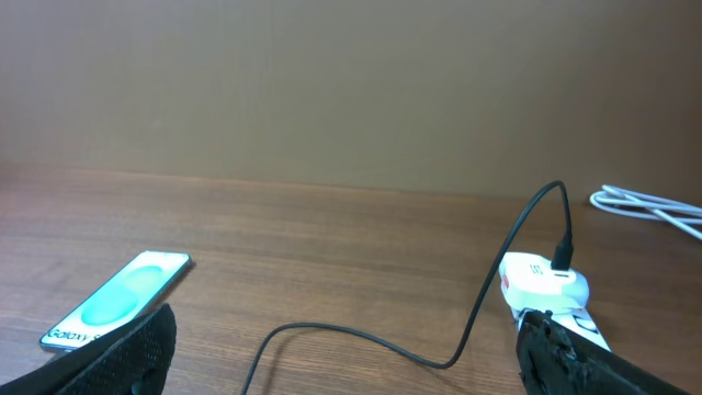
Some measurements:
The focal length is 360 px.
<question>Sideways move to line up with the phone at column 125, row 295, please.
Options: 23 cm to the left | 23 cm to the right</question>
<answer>23 cm to the left</answer>
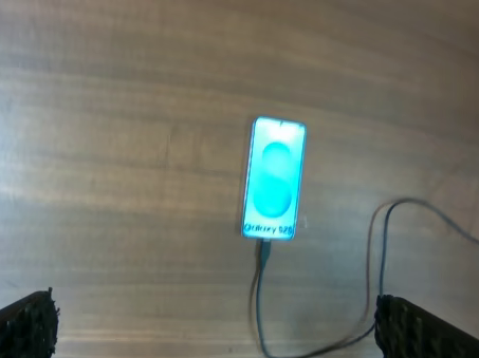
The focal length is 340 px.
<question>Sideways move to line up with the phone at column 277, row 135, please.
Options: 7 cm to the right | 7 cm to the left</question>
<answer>7 cm to the right</answer>
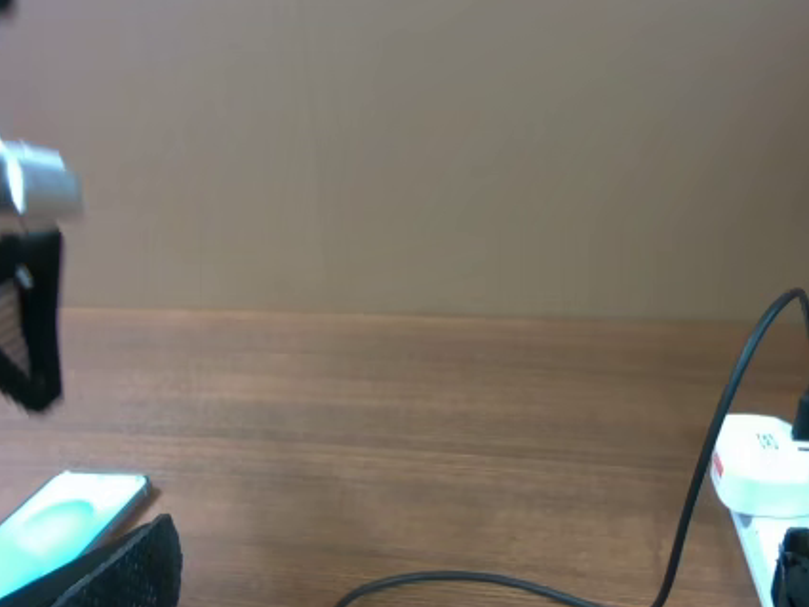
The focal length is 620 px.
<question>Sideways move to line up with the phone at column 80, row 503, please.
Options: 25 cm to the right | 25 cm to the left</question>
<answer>25 cm to the left</answer>
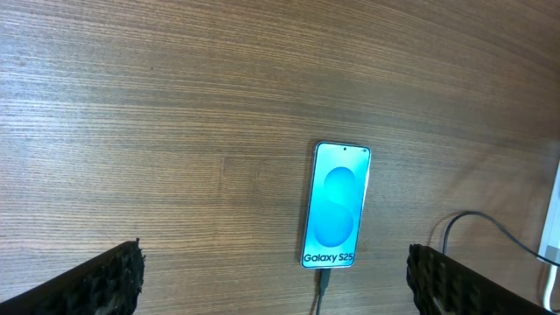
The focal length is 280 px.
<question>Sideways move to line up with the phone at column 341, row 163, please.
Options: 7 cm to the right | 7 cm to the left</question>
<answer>7 cm to the right</answer>
